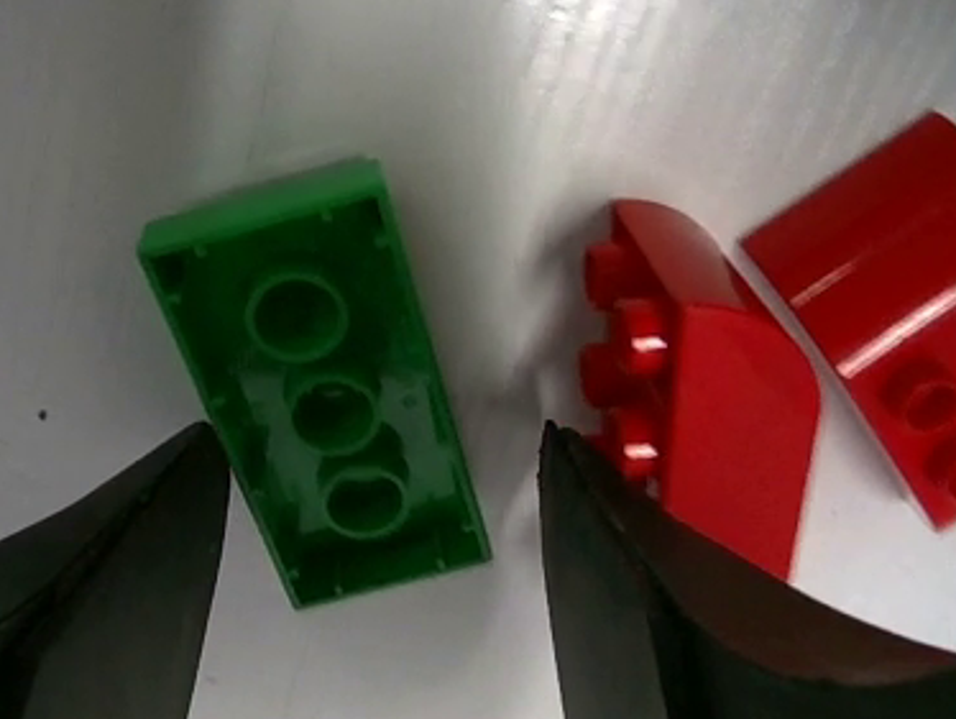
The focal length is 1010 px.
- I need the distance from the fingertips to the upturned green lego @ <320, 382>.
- 2.2 centimetres
